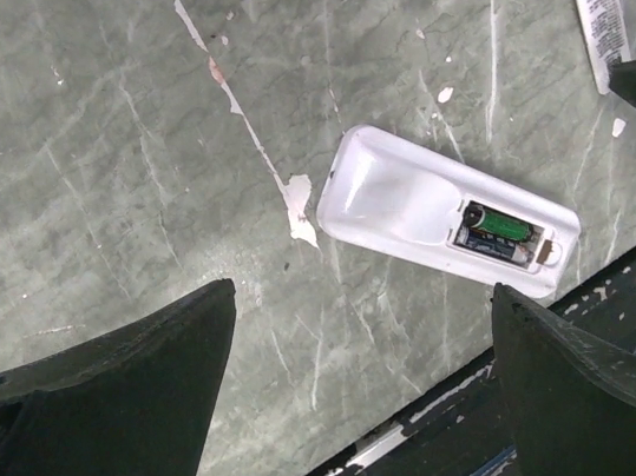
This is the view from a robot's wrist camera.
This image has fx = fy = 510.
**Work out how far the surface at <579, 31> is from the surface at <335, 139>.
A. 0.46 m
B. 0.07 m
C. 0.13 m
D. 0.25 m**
C.

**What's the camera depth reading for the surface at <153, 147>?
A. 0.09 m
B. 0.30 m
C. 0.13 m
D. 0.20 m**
D.

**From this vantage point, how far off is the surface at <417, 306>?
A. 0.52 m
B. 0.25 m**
B.

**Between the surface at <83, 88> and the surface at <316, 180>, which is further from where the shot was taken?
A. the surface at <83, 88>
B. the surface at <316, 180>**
B.

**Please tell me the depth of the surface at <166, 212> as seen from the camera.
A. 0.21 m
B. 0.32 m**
A.

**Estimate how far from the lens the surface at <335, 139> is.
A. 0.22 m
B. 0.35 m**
A.

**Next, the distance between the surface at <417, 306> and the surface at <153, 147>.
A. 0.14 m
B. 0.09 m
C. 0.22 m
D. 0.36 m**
A.

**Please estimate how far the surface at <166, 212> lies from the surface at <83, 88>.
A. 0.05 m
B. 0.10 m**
A.

